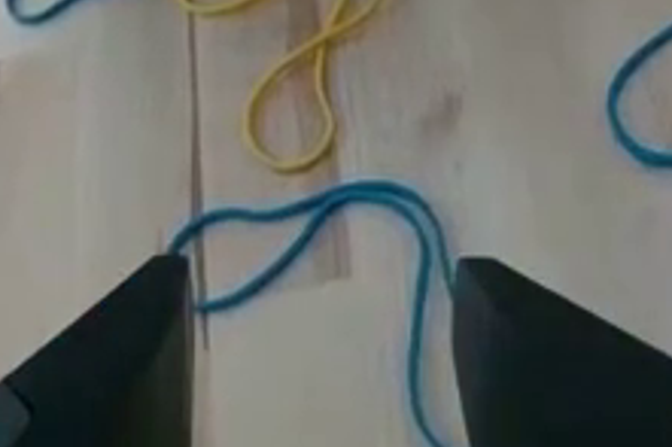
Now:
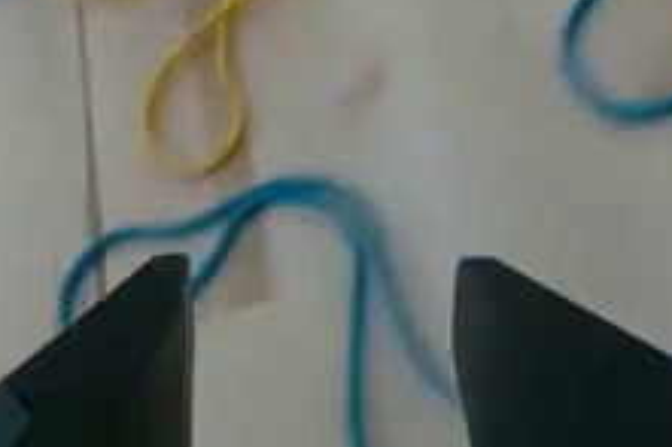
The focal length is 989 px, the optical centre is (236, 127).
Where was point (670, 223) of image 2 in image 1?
out of view
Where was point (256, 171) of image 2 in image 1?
[343, 173]
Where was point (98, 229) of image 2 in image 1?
[199, 208]
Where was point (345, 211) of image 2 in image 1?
[416, 213]
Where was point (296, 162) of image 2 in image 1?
[378, 169]
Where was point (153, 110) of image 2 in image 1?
[254, 114]
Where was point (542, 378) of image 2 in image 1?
on the gripper
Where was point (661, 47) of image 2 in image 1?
out of view
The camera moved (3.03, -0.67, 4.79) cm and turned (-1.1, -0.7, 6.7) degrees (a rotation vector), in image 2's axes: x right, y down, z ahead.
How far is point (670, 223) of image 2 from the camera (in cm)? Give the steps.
In image 1: out of view, so can't triangulate
Depth ~ 19.4 cm
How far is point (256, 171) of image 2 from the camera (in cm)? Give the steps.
In image 1: (343, 173)
Lens distortion: small
Without the rotation = (343, 173) rotated by (1.1, 0.7, -6.7) degrees = (359, 141)
Parallax in x = 359 - 256 = 103 px
Pixels from centre = 359 - 236 = 123 px
Depth = (focal length * move right - pixels from centre * move ahead) / parallax = (989 * 3.03 - 123 * 4.79) / 103 = (2996.67 - 589.17) / 103 = 2407.5 / 103 = 23.4 cm
